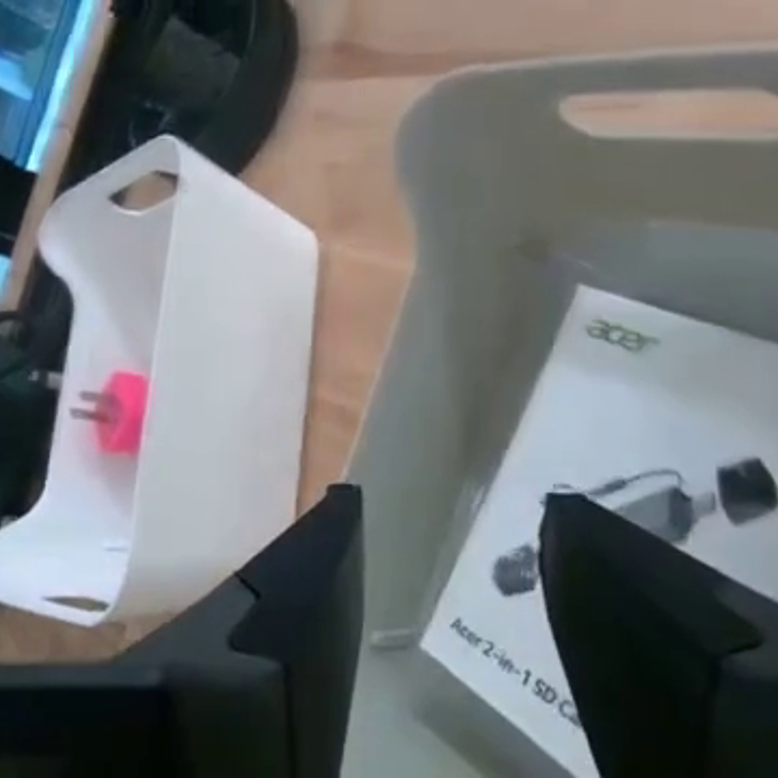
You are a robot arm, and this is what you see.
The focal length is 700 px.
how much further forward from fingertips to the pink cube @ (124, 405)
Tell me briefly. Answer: 0.229 m along the approach axis.
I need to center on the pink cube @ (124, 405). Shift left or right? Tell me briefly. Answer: Confirmed: left.
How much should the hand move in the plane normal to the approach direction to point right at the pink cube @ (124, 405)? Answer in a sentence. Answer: Shift 0.145 m to the left and 0.074 m down.
